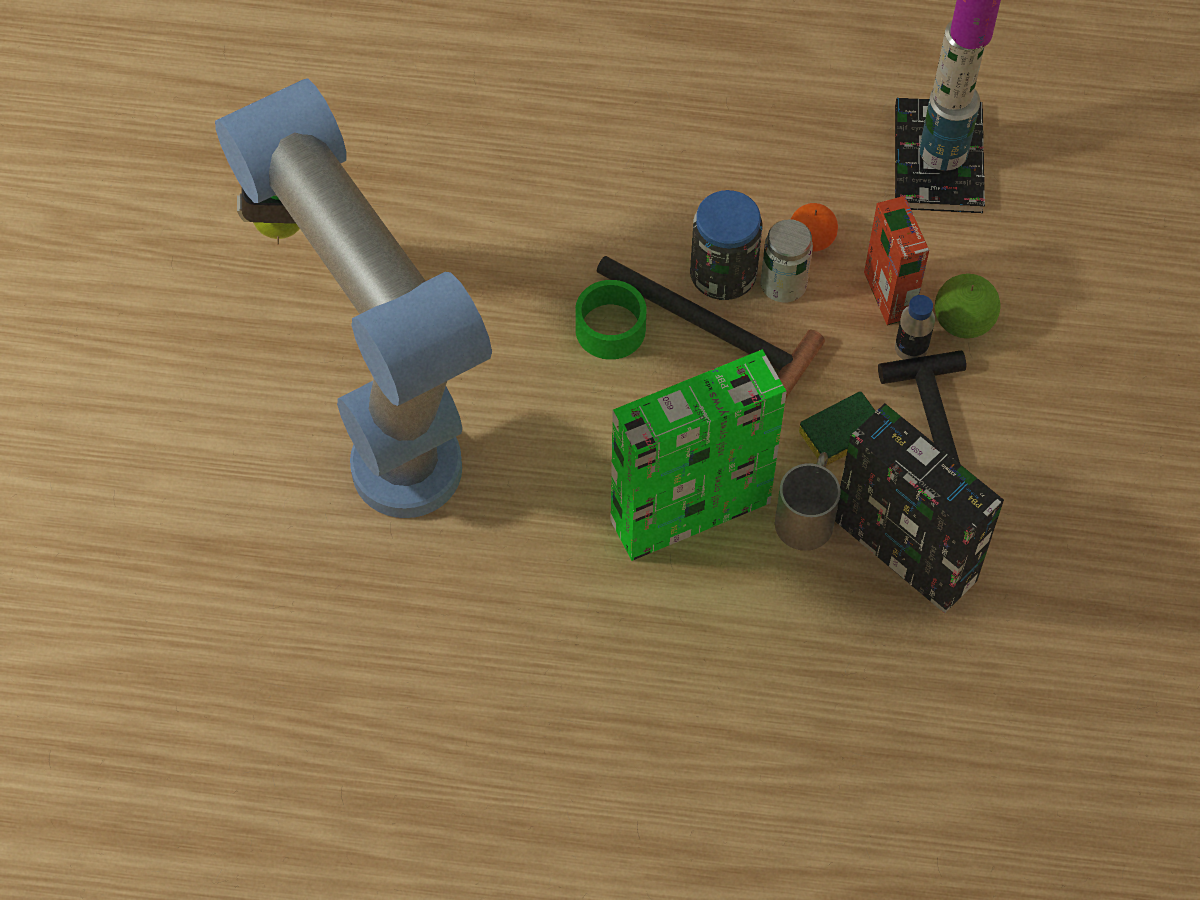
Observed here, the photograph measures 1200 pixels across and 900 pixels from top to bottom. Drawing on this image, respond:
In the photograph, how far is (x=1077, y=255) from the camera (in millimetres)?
3226

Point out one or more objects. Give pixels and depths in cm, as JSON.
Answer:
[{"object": "can", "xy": [948, 134], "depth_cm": 319.1}, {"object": "box", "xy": [695, 454], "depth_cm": 283.1}]

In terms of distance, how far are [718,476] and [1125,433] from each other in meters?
0.564

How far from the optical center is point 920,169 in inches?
128.70

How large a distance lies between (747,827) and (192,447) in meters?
0.856

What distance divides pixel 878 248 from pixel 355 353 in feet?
2.261

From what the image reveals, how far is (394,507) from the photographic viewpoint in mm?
3007

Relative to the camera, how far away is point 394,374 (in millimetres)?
2568

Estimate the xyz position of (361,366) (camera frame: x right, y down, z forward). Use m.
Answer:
(-0.309, -0.108, 3.139)

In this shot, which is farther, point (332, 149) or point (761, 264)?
point (761, 264)

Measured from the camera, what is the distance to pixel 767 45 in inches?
133.41

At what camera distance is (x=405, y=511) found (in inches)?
118.69

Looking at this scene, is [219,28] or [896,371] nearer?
[896,371]

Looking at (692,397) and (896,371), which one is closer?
(692,397)

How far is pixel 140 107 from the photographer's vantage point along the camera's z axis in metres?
3.333

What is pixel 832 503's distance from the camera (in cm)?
300.5

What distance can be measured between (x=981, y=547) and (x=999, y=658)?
0.156 metres

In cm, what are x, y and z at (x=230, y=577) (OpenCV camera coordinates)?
(-45.7, 15.8, 299.5)
